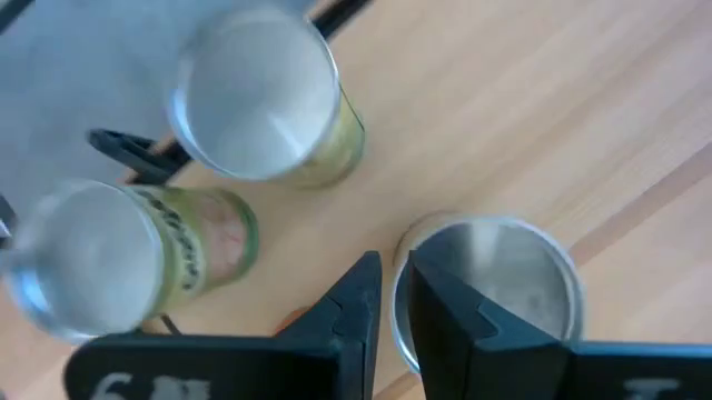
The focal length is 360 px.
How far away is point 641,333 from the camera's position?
0.831 feet

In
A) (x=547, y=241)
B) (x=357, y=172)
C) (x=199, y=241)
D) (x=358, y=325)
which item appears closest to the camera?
(x=358, y=325)

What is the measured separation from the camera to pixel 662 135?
21.0 centimetres

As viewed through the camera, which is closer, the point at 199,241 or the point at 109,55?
the point at 199,241

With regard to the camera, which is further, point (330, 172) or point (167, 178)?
point (167, 178)

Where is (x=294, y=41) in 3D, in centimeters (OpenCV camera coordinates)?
(-2.5, -6.2, 13.8)

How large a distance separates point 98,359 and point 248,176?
106 millimetres

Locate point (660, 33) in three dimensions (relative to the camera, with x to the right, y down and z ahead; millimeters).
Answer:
(177, -100, 209)

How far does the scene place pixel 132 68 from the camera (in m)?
1.21

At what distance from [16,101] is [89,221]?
5.359 feet

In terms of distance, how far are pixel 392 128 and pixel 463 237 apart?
11.5 cm

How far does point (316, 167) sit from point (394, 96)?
0.09 m

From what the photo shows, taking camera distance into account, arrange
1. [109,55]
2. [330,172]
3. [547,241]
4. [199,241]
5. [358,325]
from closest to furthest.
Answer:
[358,325] → [547,241] → [199,241] → [330,172] → [109,55]

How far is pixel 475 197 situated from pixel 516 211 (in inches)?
1.03

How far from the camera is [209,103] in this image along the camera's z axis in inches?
5.49

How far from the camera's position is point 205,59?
141 millimetres

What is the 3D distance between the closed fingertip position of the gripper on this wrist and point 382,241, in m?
0.12

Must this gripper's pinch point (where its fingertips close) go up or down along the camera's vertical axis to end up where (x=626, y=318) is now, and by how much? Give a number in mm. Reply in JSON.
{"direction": "down", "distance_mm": 63}

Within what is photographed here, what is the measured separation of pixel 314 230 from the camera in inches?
9.21

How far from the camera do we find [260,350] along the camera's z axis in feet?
0.11

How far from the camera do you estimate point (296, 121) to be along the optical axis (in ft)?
0.45

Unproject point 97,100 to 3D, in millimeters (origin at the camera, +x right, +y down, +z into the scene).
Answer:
(-907, -359, 1235)

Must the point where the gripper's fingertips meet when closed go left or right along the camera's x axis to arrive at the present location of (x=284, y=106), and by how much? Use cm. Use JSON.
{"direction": "left", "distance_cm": 3.8}

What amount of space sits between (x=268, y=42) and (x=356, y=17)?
11.1 cm

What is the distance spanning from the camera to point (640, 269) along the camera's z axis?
0.25 metres

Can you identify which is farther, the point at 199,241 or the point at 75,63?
the point at 75,63

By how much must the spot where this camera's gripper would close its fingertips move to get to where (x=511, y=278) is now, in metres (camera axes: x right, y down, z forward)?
(0.045, 0.008, 0.020)
